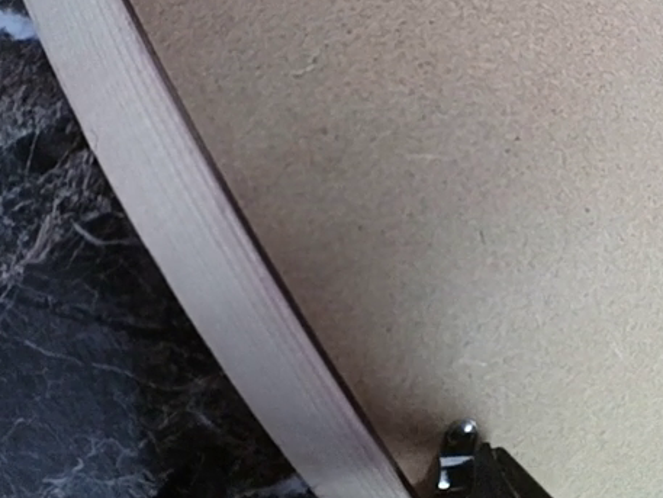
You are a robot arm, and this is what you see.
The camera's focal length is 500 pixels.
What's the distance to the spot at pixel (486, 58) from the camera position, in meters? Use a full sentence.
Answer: The camera sees the spot at pixel (486, 58) at a depth of 0.087 m.
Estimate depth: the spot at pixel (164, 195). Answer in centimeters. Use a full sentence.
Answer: Relative to the camera, the spot at pixel (164, 195) sits at a depth of 7.4 cm.
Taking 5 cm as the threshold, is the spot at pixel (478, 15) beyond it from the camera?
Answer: Yes
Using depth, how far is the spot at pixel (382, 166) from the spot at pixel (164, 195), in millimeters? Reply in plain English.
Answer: Straight-line distance, the spot at pixel (382, 166) to the spot at pixel (164, 195): 38 mm.
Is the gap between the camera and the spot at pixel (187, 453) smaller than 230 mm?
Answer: Yes
